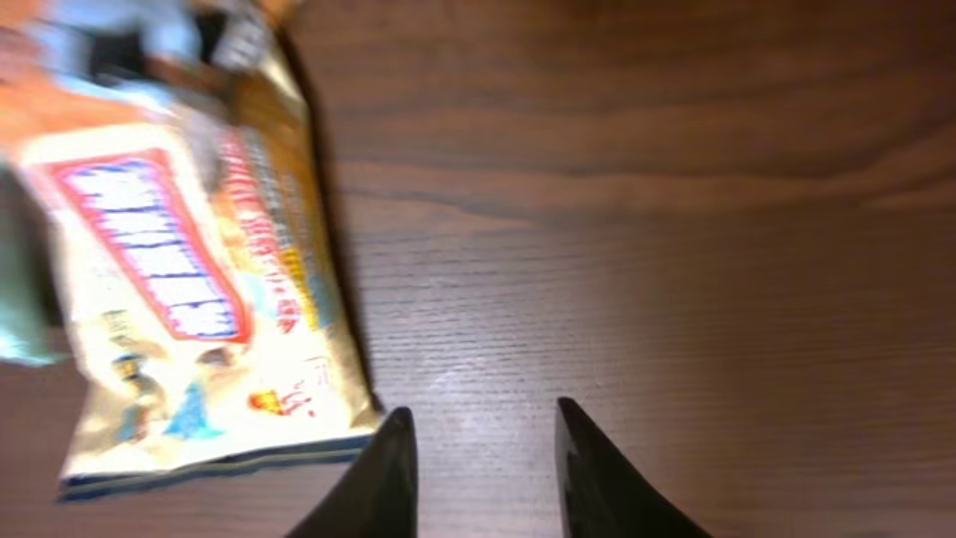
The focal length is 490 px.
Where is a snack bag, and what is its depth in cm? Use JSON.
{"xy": [154, 127], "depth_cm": 14.9}
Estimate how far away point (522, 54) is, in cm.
18.9
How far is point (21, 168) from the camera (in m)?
0.153
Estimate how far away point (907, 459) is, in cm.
24.5
